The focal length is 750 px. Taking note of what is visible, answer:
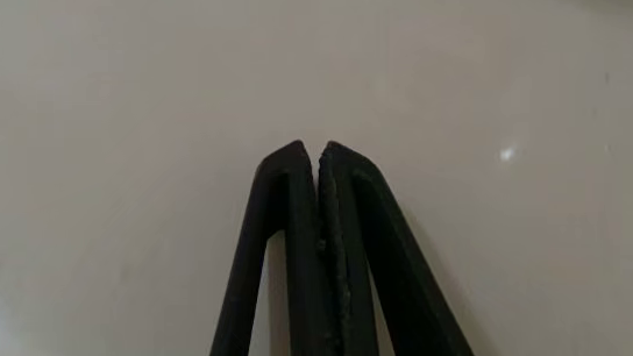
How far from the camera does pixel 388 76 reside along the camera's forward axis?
13.1cm

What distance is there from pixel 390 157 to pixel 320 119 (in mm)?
13

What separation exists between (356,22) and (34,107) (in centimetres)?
5.9

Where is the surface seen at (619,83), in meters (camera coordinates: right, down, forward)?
(0.049, -0.015, 0.129)

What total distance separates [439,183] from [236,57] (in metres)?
0.042

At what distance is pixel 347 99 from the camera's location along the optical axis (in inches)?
5.09

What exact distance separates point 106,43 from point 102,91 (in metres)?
0.010

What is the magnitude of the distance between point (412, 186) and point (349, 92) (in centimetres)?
2.0

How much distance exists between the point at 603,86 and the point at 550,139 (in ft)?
0.044

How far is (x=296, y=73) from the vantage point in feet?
0.433

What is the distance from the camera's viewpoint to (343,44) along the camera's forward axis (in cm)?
13.5

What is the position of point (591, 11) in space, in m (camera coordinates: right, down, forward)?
(0.047, -0.029, 0.136)

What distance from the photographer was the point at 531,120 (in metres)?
0.126

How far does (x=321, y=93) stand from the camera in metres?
0.130

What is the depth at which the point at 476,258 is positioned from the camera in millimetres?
117

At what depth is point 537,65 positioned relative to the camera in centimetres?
13.1

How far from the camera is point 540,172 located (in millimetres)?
122

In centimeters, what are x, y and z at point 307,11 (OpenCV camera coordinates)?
(-0.2, -3.0, 13.8)
